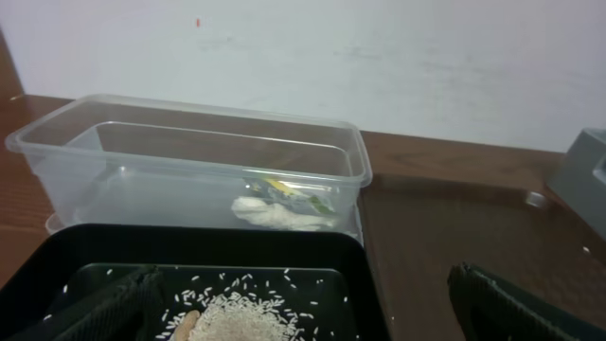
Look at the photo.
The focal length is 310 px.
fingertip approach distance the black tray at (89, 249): 0.146 m
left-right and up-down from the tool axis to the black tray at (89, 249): left 0.196 m; down 0.114 m
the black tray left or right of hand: left
